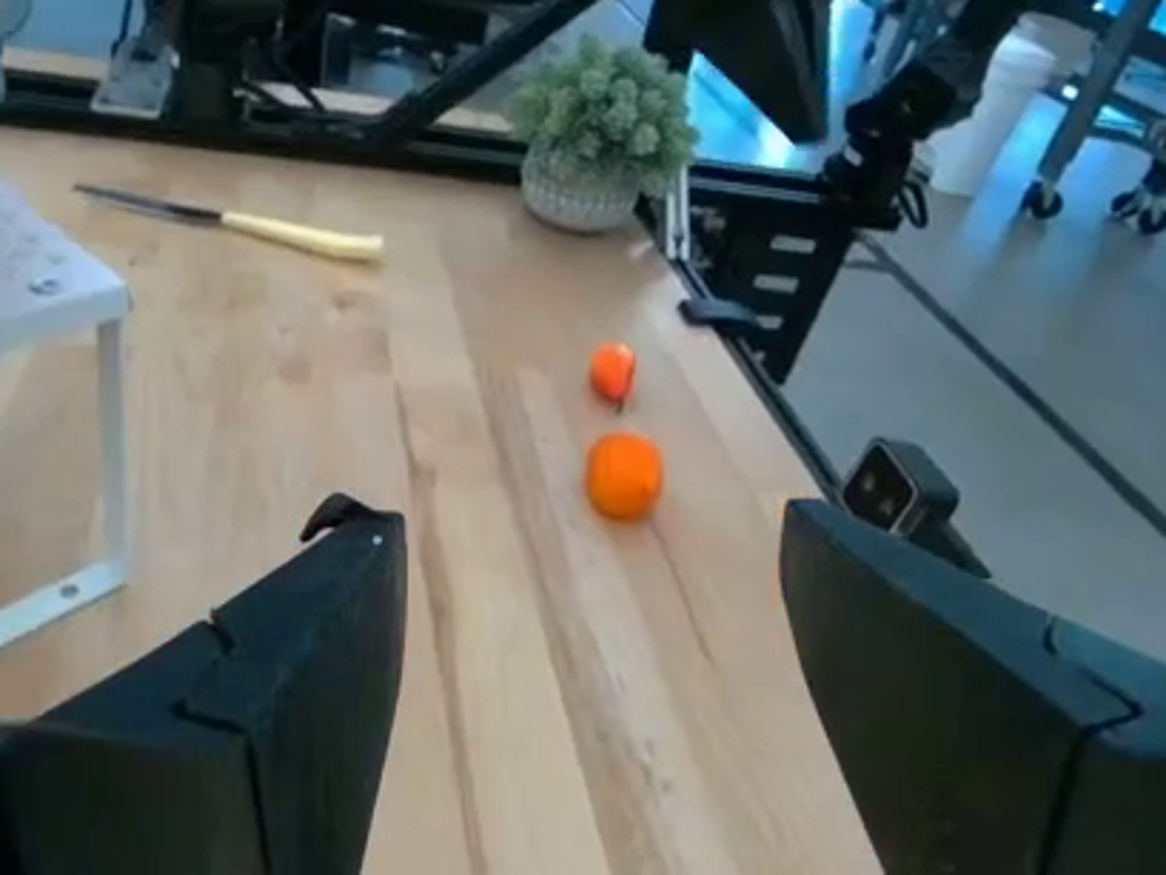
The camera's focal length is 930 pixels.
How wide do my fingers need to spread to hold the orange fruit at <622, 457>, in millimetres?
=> 35 millimetres
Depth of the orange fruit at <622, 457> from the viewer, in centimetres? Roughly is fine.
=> 45 centimetres
